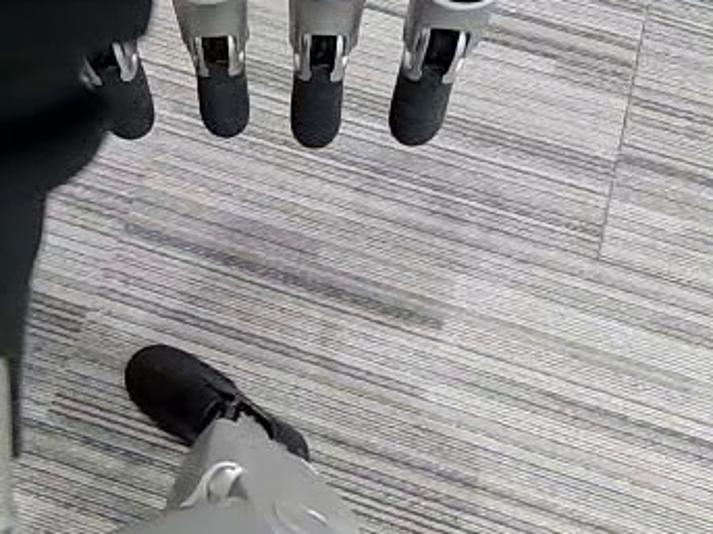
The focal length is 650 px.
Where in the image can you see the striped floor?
(672, 379)

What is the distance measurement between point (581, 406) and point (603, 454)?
0.147ft

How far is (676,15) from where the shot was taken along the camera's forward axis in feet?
2.568

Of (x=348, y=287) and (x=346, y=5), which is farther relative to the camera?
(x=348, y=287)

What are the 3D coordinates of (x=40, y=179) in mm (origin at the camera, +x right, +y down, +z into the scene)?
(-33, -9, 65)

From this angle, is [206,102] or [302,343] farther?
[302,343]

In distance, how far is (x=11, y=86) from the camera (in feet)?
0.185

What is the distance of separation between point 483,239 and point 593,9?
0.999 ft

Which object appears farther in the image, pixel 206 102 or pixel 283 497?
pixel 283 497

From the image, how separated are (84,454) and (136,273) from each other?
168 millimetres

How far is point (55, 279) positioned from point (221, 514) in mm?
400

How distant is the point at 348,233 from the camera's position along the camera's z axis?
0.647m

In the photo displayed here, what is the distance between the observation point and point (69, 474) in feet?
1.737

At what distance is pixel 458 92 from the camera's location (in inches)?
28.08

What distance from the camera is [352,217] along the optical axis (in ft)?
2.140

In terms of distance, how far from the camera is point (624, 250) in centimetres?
68.8

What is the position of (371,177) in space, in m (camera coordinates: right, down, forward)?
(0.014, -0.090, 0.669)

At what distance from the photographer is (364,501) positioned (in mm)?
577
